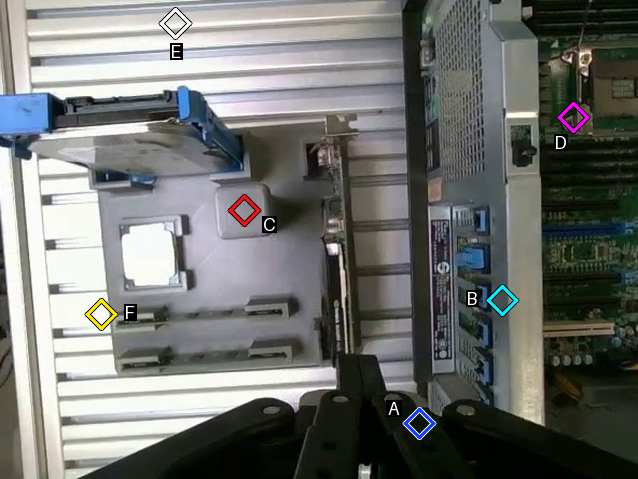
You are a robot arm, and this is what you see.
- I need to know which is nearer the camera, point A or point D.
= point A
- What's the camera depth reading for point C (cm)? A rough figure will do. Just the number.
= 23
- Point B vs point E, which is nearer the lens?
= point B
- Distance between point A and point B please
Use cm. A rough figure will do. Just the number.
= 14
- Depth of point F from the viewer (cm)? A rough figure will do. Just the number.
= 38
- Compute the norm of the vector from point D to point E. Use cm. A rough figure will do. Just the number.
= 35
